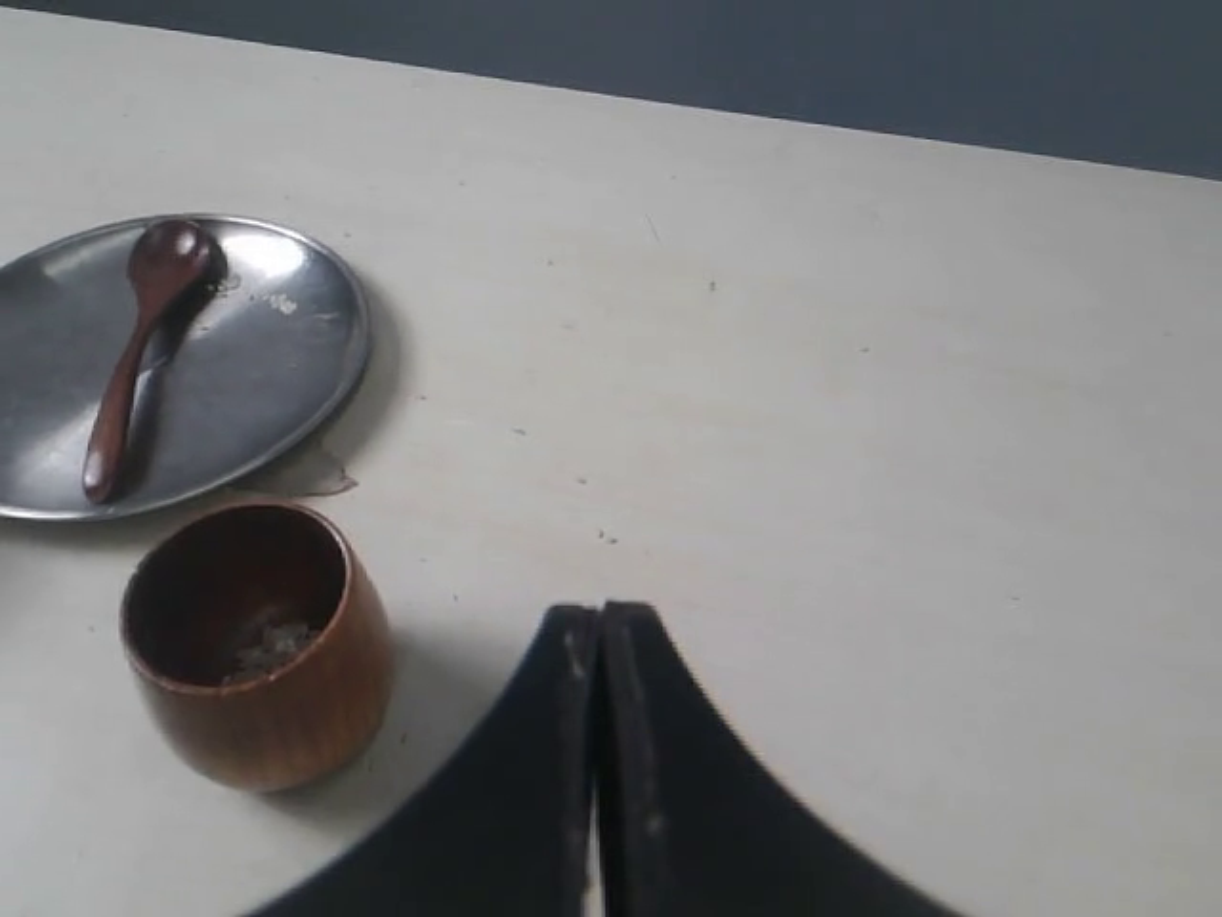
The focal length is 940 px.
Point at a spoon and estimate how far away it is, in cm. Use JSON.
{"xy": [172, 253], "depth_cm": 48.1}
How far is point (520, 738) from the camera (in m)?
0.083
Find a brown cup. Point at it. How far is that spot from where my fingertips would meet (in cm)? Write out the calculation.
Where the fingertips would meet: at (604, 670), depth ≈ 12.0 cm
Brown cup: at (256, 581), depth ≈ 31.8 cm
Forward = object depth − fingertip depth = 31.8 − 12.0 = 19.8 cm
Right of the fingertips ≈ -11.7 cm
Down from the fingertips ≈ 2.2 cm
Total distance = √(forward² + right² + down²) = √(19.8² + (-11.7)² + 2.2²) = 23.1 cm
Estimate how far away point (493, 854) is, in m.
0.066
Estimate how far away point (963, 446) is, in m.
0.429
